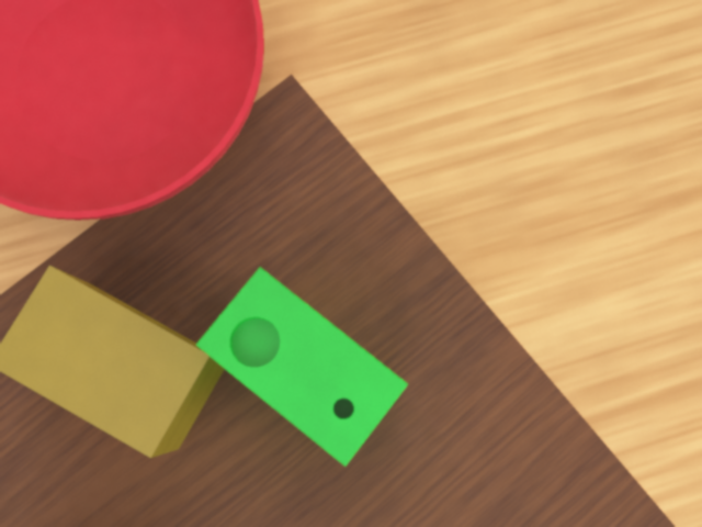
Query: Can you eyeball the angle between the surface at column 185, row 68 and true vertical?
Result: ~90°.
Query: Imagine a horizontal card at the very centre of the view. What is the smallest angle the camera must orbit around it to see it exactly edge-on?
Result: ~80°.
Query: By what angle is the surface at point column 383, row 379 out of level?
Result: ~0°.
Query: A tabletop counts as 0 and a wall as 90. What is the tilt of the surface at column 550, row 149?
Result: ~0°.
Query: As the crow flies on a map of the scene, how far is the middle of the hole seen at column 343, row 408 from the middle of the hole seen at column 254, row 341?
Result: ~4.1 centimetres.
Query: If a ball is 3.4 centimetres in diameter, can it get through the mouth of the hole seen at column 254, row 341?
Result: No.
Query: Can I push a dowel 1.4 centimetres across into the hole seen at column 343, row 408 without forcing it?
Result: No.
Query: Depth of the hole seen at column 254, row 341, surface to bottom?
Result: ~0.6 centimetres.
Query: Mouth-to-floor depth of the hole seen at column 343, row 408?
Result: ~1.5 centimetres.
